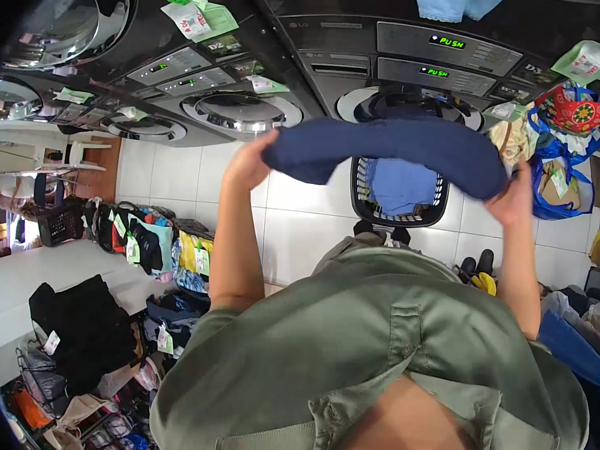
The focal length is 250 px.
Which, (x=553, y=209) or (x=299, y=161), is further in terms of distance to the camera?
(x=553, y=209)

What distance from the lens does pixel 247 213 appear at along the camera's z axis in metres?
0.403

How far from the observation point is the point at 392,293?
226 mm

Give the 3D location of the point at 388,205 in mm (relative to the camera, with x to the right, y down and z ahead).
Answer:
(391, -91, 1065)

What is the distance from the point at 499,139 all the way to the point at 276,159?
966mm

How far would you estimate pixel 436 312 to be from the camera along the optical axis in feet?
0.643

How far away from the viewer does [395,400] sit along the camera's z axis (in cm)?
14.4

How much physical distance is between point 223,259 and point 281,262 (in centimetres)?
118.1

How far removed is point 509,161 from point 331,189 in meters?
1.040

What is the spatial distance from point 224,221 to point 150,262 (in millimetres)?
1112

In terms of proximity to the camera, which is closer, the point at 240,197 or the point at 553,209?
the point at 240,197

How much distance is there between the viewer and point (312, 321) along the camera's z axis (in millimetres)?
209

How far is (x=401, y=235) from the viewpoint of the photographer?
1167mm

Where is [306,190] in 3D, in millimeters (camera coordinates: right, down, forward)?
(37, -216, 1546)

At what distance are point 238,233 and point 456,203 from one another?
50.64 inches

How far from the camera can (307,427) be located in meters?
0.123

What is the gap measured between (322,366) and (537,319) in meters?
0.344

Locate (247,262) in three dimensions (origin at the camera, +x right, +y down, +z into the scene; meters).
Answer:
(-0.083, 0.057, 0.382)

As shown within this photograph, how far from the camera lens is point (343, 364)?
0.578 ft

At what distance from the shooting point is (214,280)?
0.370m
